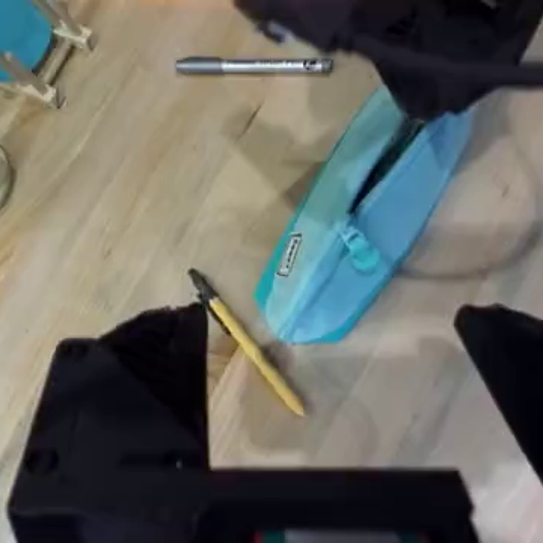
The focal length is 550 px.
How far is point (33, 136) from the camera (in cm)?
54.5
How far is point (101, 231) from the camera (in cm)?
50.0
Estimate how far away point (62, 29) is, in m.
0.538
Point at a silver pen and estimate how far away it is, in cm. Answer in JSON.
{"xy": [254, 65], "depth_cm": 48.5}
